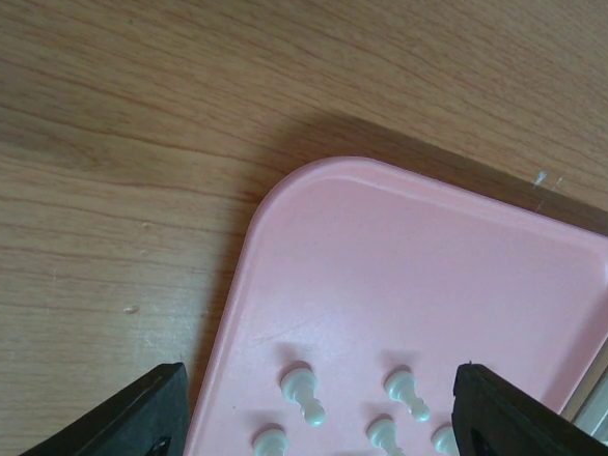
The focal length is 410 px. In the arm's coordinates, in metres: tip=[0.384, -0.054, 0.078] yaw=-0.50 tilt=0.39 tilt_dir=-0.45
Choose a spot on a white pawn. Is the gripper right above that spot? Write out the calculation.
White pawn: at (298, 385)
Where the gripper would land: (258, 274)
Error right in the picture ≈ 0.012 m
Error up in the picture ≈ -0.051 m
Picture right, in the arm's axes = (cos(yaw), sin(yaw)) = (cos(-0.50), sin(-0.50)) = (0.878, -0.479)
Picture up, in the arm's axes = (-sin(yaw), cos(yaw)) = (0.479, 0.878)
Move = error right × picture right + error up × picture up = 0.012 × (0.878, -0.479) + (-0.051) × (0.479, 0.878) = (-0.014, -0.051) m
New position = tip + move = (0.384, -0.054) + (-0.014, -0.051) = (0.370, -0.105) m
Distance to move = √((-0.014)² + (-0.051)²) = 0.053 m
Lined up (within 0.02 m)? 0.053 ≥ 0.02, so no
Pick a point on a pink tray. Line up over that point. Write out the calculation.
Pink tray: at (377, 268)
Where the gripper would land: (258, 274)
Error right in the picture ≈ 0.049 m
Error up in the picture ≈ -0.007 m
Picture right, in the arm's axes = (cos(yaw), sin(yaw)) = (cos(-0.50), sin(-0.50)) = (0.878, -0.479)
Picture up, in the arm's axes = (-sin(yaw), cos(yaw)) = (0.479, 0.878)
Move = error right × picture right + error up × picture up = 0.049 × (0.878, -0.479) + (-0.007) × (0.479, 0.878) = (0.040, -0.030) m
New position = tip + move = (0.384, -0.054) + (0.040, -0.030) = (0.424, -0.084) m
Distance to move = √(0.040² + (-0.030)²) = 0.050 m
Lined up before the move (within 0.02 m)? 0.050 ≥ 0.02, so no
